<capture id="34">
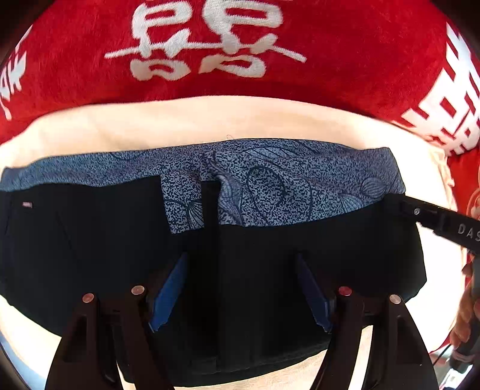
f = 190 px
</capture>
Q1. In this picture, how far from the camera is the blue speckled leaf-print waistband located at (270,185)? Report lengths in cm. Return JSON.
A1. {"estimate_cm": 13.6}

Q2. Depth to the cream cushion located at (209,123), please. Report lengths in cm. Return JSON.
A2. {"estimate_cm": 17.7}

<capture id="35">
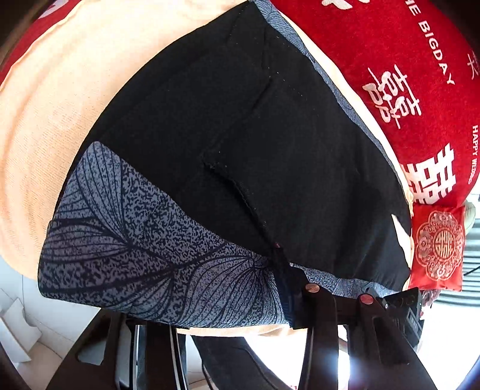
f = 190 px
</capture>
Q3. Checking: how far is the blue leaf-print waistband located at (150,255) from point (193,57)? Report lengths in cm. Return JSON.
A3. {"estimate_cm": 14.0}

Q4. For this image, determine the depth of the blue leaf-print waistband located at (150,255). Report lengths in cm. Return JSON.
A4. {"estimate_cm": 7.3}

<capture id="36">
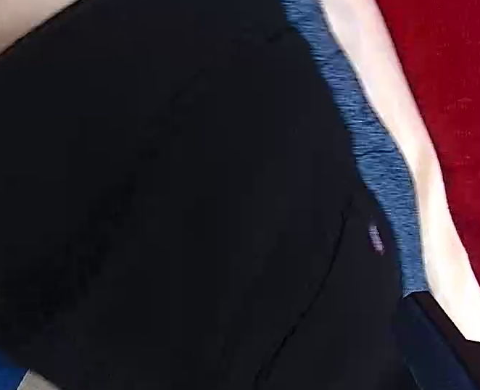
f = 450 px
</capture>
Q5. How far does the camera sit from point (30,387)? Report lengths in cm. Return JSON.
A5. {"estimate_cm": 11.7}

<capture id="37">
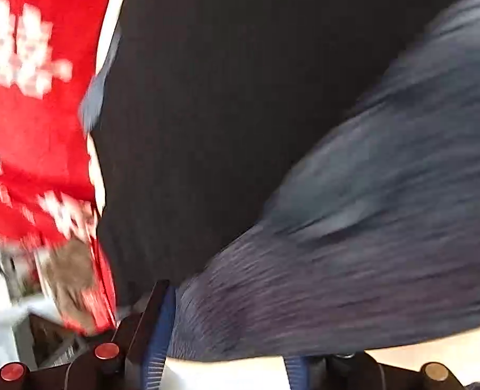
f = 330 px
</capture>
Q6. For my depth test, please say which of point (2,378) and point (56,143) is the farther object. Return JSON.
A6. {"estimate": "point (56,143)"}

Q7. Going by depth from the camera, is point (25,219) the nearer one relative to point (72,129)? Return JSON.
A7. {"estimate": false}

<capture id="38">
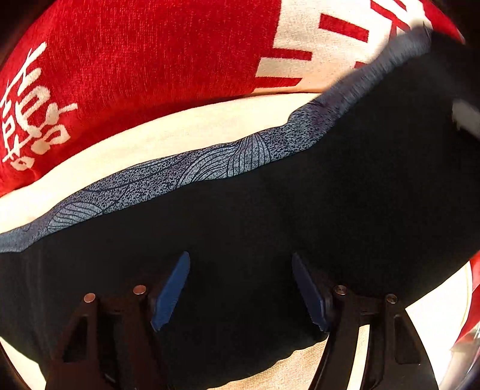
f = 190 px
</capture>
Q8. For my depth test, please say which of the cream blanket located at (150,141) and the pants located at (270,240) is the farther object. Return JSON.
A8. {"estimate": "cream blanket"}

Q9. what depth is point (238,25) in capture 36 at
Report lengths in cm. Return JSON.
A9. {"estimate_cm": 16.4}

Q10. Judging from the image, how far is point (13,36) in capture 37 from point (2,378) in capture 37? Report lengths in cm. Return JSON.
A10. {"estimate_cm": 53.5}

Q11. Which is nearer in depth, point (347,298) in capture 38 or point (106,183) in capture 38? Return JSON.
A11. {"estimate": "point (347,298) in capture 38"}

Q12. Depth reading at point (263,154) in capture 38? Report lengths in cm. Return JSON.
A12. {"estimate_cm": 15.1}

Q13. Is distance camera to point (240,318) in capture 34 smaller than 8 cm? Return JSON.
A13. {"estimate": false}

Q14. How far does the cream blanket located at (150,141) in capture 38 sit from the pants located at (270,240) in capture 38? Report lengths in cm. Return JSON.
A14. {"estimate_cm": 14.2}

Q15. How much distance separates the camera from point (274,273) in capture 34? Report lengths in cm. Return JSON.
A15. {"estimate_cm": 12.2}

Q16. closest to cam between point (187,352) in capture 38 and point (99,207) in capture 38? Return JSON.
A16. {"estimate": "point (187,352) in capture 38"}

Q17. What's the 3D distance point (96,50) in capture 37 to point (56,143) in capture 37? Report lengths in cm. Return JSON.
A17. {"estimate_cm": 30.7}

